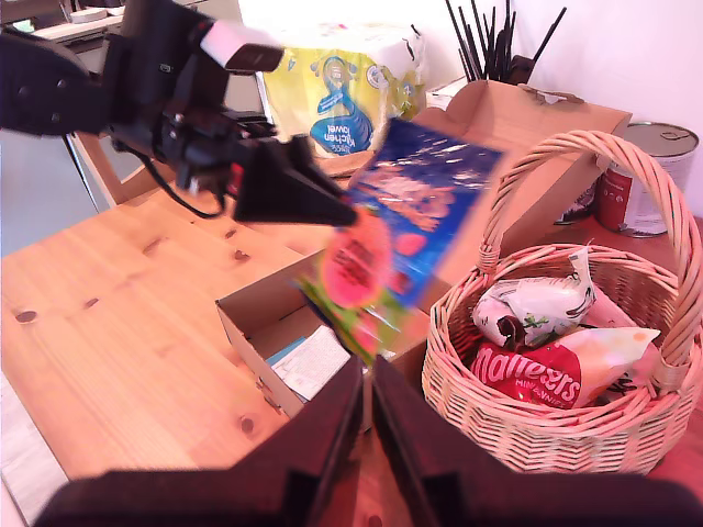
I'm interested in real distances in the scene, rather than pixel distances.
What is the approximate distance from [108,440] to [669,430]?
0.472m

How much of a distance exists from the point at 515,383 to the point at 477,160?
0.602ft

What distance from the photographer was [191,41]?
336mm

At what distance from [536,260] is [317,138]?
583 millimetres

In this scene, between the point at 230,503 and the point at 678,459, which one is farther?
the point at 678,459

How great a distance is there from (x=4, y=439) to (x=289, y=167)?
41.4cm

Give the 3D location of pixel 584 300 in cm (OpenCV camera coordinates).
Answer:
(16.5, 2.5, 36.5)

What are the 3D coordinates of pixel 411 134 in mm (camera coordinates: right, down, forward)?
(34, -87, 327)

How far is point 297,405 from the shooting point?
1.398 feet

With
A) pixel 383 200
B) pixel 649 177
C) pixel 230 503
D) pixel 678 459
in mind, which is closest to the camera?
pixel 230 503

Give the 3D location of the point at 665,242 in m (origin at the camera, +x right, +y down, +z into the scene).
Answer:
(0.380, -0.030, 0.620)

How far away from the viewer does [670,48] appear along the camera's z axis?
58.8cm

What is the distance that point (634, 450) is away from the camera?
1.066ft

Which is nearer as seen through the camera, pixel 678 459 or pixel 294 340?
pixel 678 459

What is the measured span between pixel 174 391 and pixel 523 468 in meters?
0.354

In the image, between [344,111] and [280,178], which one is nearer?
[280,178]

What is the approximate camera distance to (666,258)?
1.956ft

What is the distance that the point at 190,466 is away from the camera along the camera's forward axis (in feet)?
1.462

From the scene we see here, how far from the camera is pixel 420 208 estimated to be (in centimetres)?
30.2

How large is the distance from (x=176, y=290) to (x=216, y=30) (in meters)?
0.411

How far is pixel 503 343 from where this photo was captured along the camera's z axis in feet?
1.267

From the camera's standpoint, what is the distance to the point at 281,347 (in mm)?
537

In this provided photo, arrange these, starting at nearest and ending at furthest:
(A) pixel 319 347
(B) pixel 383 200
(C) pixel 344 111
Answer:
1. (B) pixel 383 200
2. (A) pixel 319 347
3. (C) pixel 344 111
